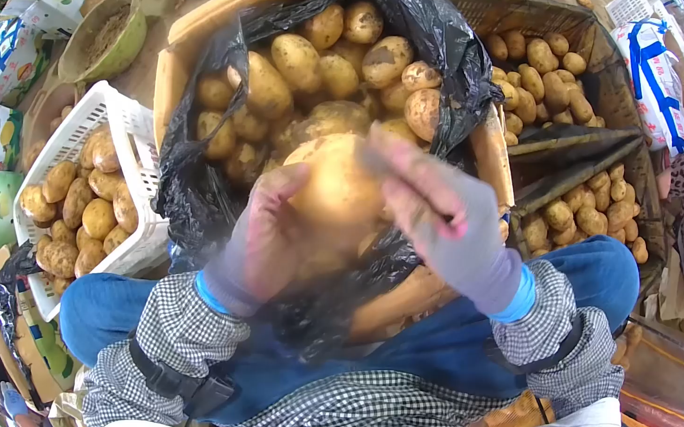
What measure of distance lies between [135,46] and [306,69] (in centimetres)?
78.8

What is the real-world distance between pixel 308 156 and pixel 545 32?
3.125ft

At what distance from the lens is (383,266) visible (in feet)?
0.998

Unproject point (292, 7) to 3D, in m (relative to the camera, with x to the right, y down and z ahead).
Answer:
(-0.077, -0.320, 0.360)

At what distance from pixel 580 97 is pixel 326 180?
2.566 ft

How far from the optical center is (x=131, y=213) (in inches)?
18.78

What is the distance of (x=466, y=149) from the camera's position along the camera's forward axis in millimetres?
362

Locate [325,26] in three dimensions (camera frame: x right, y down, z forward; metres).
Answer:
(-0.025, -0.275, 0.360)

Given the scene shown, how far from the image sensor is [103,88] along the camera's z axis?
39.5cm

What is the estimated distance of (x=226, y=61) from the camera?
1.128ft

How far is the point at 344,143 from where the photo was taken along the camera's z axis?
206 millimetres

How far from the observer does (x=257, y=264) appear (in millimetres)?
210

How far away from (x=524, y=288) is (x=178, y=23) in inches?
22.49

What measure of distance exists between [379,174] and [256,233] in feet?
0.315

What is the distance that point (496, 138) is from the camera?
1.031ft

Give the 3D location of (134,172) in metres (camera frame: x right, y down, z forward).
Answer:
(-0.363, -0.074, 0.406)

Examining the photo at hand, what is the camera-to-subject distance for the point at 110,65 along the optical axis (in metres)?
0.600
